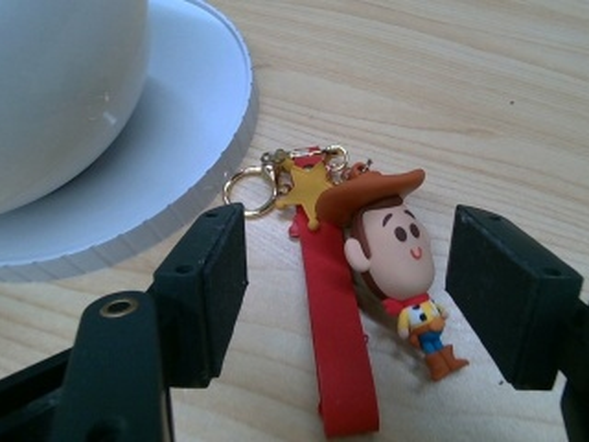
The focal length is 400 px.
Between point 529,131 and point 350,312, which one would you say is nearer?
point 350,312

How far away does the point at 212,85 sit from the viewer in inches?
7.15

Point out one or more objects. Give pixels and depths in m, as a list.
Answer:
- bowl [19,102]: 0.102 m
- cowboy figure keychain [394,251]: 0.126 m
- red strap [334,339]: 0.127 m

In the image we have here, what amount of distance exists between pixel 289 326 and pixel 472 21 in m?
0.191

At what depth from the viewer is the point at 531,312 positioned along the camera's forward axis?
0.070 metres

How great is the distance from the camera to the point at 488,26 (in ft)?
0.688

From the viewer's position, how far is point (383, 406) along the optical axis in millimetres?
127

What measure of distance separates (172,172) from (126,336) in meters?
0.106

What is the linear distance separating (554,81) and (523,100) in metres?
0.022

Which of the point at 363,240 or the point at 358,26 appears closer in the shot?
the point at 363,240

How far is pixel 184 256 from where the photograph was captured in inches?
3.09

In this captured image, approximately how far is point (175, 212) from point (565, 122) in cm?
17.6

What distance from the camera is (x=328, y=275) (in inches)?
5.58

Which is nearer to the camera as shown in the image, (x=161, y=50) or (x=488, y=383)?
(x=488, y=383)

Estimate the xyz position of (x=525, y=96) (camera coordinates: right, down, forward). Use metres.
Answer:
(0.111, -0.060, 0.185)

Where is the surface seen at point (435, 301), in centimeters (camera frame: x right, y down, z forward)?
(5.1, 2.9, 14.2)

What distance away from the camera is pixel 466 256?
0.092 m

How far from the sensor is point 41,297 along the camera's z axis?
153mm
